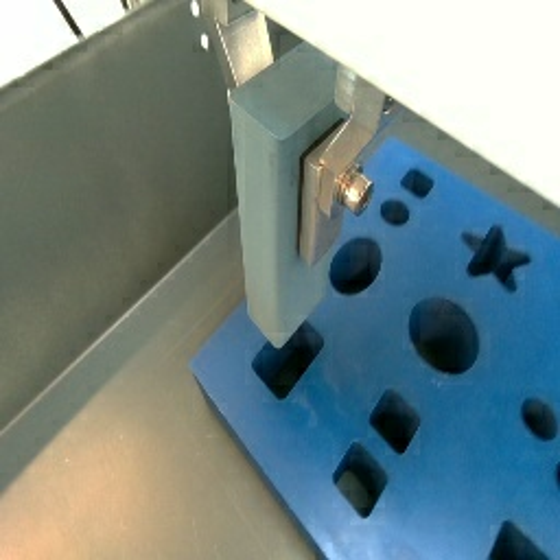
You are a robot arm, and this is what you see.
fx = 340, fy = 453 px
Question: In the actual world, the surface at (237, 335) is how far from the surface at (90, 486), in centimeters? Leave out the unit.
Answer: 13.4

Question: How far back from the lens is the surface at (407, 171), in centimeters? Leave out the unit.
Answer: 28.5

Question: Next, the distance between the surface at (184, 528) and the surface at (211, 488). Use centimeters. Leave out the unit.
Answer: 2.4

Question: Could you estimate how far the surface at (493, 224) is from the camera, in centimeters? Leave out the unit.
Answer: 25.3

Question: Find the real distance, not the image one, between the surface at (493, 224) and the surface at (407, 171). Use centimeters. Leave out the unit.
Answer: 7.1

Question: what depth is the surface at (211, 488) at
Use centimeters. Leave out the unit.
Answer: 23.3

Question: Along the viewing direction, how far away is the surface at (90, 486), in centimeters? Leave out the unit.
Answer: 23.9

